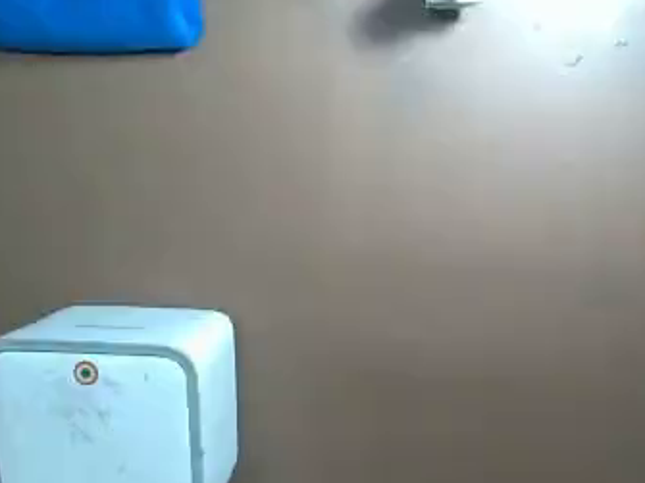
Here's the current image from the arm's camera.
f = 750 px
Query: Please identify which of the white box near (108, 424) and the point at (380, 460) is nearest the camera. Use a full sentence.
Result: Comparing the white box near (108, 424) with the point at (380, 460), the nearer to the camera is the white box near (108, 424).
Query: Is the point at (559, 353) less than 0.41 metres away from where the picture was taken? Return a boolean.
Result: False
Query: Estimate how far from the lens the point at (463, 106) is. Measure in meters. Use a full sentence.
Result: The range from the camera to the point at (463, 106) is 0.560 metres.
Query: In this picture, how far from the camera is the point at (27, 160) (meters)? Use a full sentence.
Result: From where the picture was taken, the point at (27, 160) is about 0.617 metres away.
Query: What's the distance from my viewpoint to the point at (339, 383) (meters)? Use a full sentence.
Result: The z-distance from the camera to the point at (339, 383) is 0.612 metres.
Query: How far back from the lens is the point at (355, 430) (meters)? Use a full sentence.
Result: The camera sees the point at (355, 430) at a depth of 0.616 metres.
Query: Report the point-to-point distance between the white box near (108, 424) and the point at (624, 154). Measure in meters. Use a full sentence.
Result: A string stretched from the white box near (108, 424) to the point at (624, 154) would measure 0.417 metres.
Query: distance from the point at (27, 160) to the point at (380, 460) (meters)? Use a full sentence.
Result: Going straight from the point at (27, 160) to the point at (380, 460) covers 0.367 metres.
